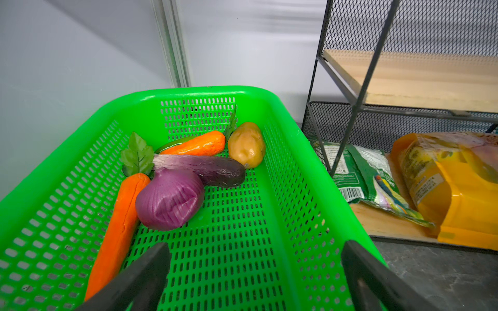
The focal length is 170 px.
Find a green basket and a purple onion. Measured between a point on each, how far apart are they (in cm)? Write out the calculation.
Green basket: pixel (256, 249), depth ~ 20.0 cm
Purple onion: pixel (170, 200), depth ~ 18.8 cm
Offset in the image plane ~ 10.9 cm
Depth offset = 20.0 - 18.8 = 1.2 cm
Straight-line distance = sqrt(offset in the image plane**2 + depth offset**2) = sqrt(10.9**2 + 1.2**2) = 11.0 cm
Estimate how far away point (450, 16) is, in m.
0.294
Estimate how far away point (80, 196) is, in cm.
18.4
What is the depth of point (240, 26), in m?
0.366
